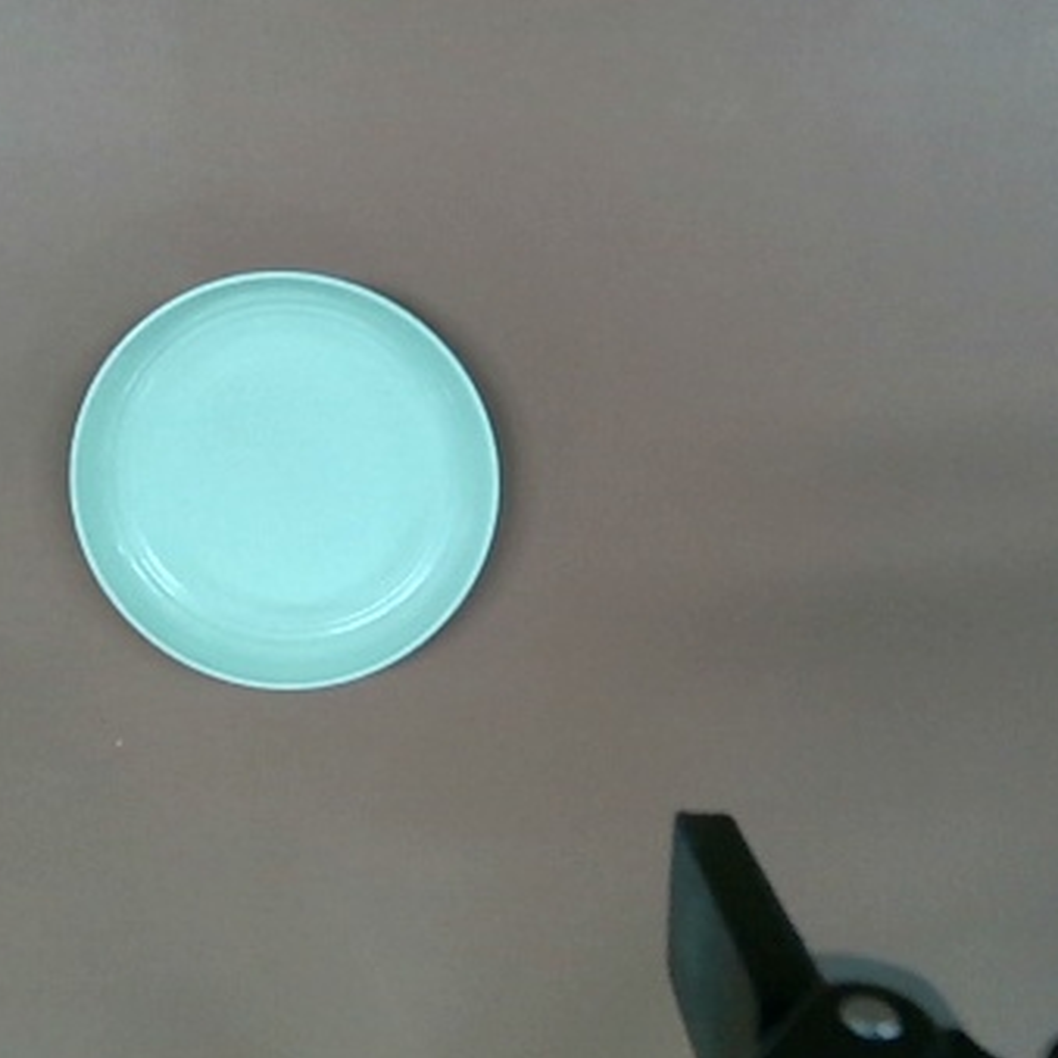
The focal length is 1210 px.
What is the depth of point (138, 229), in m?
0.565
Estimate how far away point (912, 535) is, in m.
0.580
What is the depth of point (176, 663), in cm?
60.1
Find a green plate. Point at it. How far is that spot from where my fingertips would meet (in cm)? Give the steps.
Where the fingertips would meet: pixel (327, 841), depth ≈ 16.4 cm
Green plate: pixel (285, 479), depth ≈ 57.8 cm
Forward = object depth - fingertip depth = 57.8 - 16.4 = 41.4 cm
Right of the fingertips ≈ -4.7 cm
Down from the fingertips ≈ -2.3 cm
Straight-line distance = sqrt(forward^2 + right^2 + down^2) = sqrt(41.4^2 + (-4.7)^2 + (-2.3)^2) = 41.7 cm
